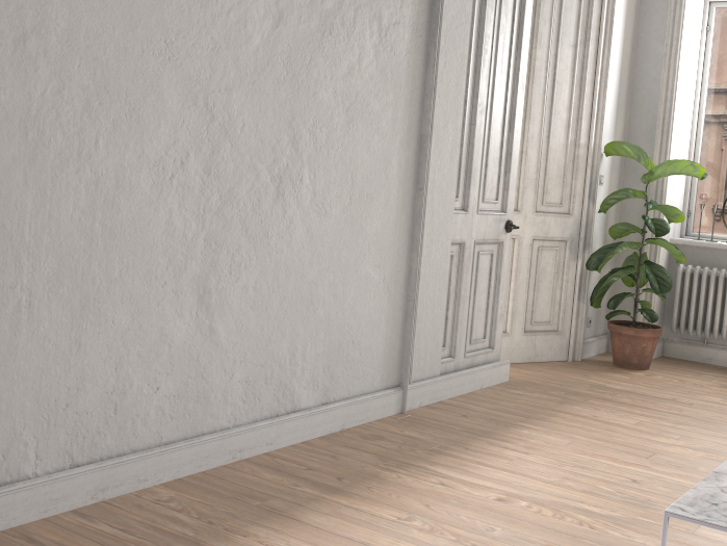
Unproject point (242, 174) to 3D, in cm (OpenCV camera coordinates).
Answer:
(-48, -40, 372)

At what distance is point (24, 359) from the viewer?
3.02 m

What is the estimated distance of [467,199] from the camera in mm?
5273

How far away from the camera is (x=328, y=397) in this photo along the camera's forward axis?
4.38 meters

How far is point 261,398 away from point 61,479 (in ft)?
3.35

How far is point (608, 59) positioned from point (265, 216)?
3715mm

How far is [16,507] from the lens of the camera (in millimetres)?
3032

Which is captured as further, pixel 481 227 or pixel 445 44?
pixel 481 227

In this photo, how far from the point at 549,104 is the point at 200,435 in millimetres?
3768

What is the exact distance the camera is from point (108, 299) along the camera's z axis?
326 centimetres

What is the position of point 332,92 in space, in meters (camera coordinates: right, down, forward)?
(-0.14, -0.81, 4.11)

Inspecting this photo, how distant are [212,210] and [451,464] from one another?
1.52 metres

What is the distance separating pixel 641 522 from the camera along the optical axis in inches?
138

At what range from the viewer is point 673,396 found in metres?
5.79

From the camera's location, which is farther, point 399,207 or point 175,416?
point 399,207

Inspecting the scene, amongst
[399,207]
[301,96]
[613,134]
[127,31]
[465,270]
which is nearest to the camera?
[127,31]

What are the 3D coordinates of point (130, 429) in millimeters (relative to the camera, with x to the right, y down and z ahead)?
(-848, 567, 3417)

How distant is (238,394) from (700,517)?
2020mm

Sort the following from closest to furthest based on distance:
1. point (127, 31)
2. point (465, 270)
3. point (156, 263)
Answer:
point (127, 31) → point (156, 263) → point (465, 270)

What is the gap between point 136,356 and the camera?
339 centimetres

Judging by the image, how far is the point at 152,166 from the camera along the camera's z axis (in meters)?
3.34

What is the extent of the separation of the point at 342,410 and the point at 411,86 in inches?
64.6

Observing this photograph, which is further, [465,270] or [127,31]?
[465,270]
